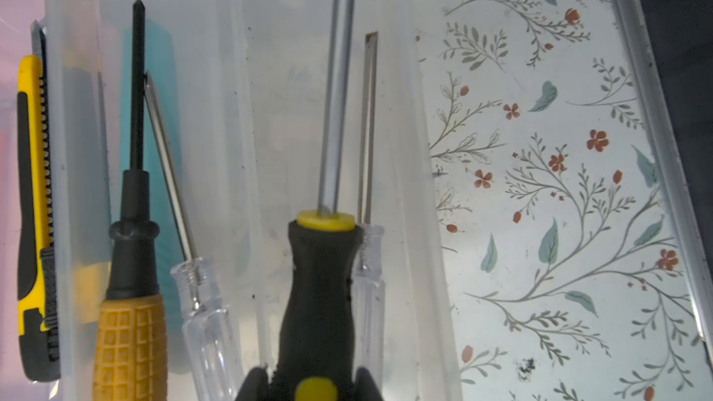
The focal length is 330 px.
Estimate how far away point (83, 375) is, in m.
0.11
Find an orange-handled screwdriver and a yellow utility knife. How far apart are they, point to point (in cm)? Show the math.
Orange-handled screwdriver: pixel (130, 346), depth ≈ 10.4 cm
Yellow utility knife: pixel (34, 220), depth ≈ 14.7 cm
Difference across the image ≈ 7.6 cm
Depth difference = 14.7 − 10.4 = 4.3 cm
Total distance = √(difference across the image² + depth difference²) = √(7.6² + 4.3²) = 8.7 cm
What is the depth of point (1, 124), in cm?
23.8
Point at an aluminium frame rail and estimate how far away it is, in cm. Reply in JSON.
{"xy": [667, 171], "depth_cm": 25.2}
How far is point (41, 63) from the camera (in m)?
0.16
